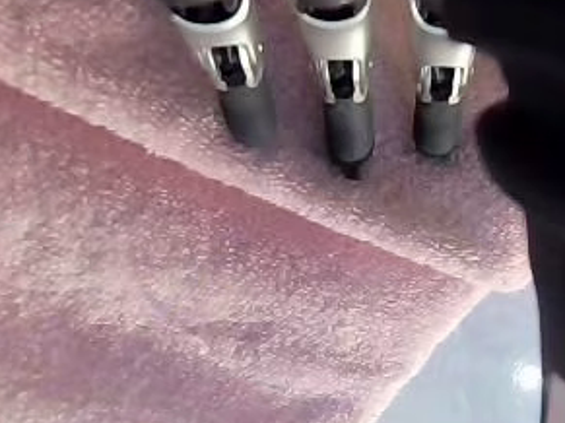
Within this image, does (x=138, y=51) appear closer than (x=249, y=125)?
No

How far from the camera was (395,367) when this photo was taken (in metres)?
0.18

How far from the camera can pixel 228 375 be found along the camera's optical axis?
21.0 cm

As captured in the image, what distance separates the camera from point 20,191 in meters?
0.20

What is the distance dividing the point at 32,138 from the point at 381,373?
118 mm

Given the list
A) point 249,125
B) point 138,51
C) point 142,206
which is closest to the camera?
point 249,125

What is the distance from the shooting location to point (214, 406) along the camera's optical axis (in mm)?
206

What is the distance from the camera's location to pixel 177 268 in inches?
8.20

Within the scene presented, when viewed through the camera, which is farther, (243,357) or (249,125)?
(243,357)

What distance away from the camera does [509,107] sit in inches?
2.29

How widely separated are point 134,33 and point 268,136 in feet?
0.15

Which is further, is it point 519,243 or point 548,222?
point 519,243

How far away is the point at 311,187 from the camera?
0.17 meters

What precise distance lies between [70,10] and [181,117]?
3.4 cm

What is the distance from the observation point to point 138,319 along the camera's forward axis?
8.66 inches

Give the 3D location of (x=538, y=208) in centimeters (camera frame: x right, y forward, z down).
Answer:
(2.5, 5.4, 0.0)

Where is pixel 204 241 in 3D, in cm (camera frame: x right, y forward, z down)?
(-2.4, 20.3, 1.0)

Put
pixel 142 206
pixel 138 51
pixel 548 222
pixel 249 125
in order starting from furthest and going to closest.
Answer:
pixel 142 206 → pixel 138 51 → pixel 249 125 → pixel 548 222

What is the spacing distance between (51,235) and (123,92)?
0.07 metres

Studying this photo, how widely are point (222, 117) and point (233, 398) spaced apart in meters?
0.10

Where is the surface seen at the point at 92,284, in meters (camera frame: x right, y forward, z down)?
(-0.063, 0.220, 0.025)

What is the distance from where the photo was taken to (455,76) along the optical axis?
12.0cm
